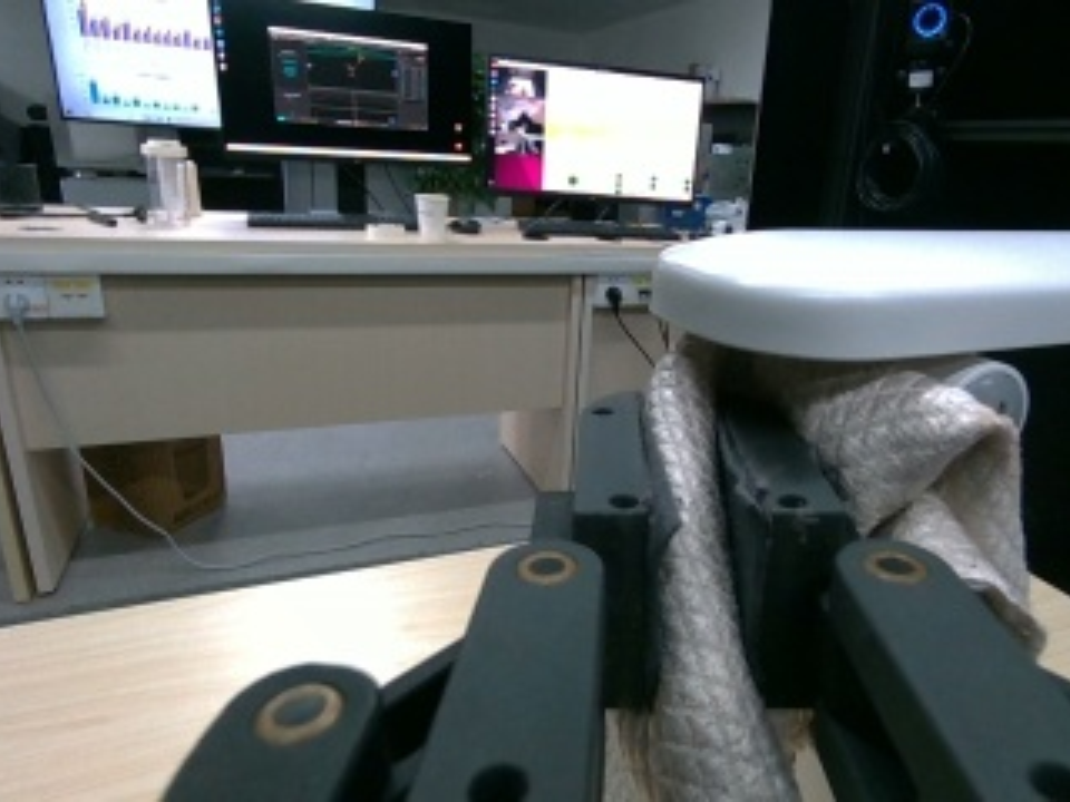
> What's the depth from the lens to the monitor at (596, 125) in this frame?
~2.034 meters
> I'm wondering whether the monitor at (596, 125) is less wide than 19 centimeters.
Nope
